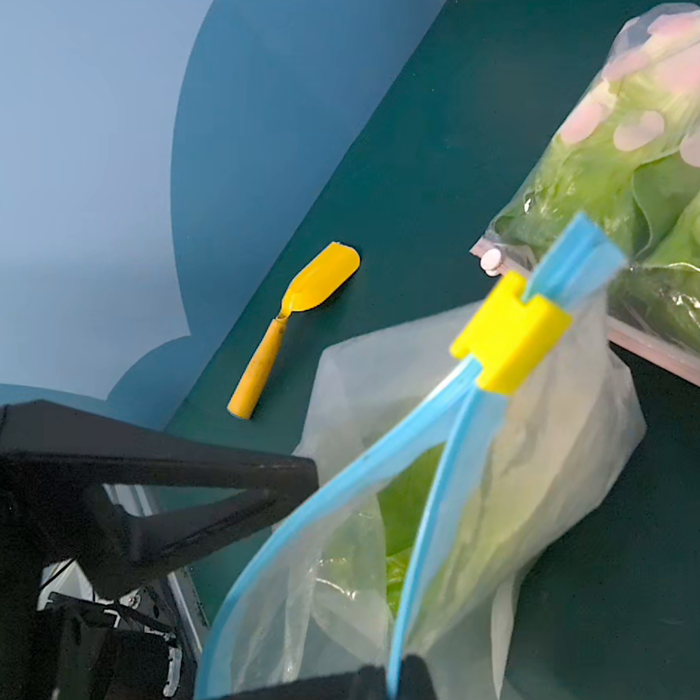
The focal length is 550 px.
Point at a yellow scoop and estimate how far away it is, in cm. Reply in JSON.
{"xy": [323, 276], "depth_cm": 58.6}
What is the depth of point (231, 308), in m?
0.743
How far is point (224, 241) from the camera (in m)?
0.709
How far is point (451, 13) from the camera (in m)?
0.675
